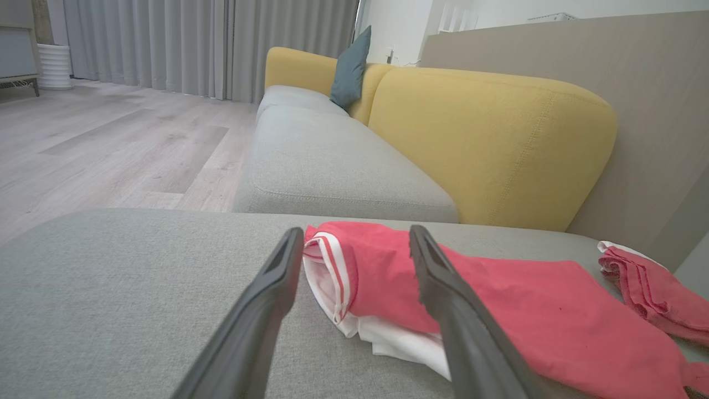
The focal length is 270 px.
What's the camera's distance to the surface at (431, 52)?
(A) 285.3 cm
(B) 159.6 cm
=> (B)
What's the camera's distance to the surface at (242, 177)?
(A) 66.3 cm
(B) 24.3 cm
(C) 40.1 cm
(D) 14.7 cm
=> (A)
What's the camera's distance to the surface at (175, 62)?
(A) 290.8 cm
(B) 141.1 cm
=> (A)
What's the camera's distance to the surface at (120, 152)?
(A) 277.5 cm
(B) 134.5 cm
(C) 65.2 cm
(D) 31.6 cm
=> (B)
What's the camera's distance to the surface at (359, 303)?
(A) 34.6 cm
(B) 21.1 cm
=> (B)
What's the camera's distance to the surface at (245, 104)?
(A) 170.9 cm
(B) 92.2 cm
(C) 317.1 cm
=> (C)
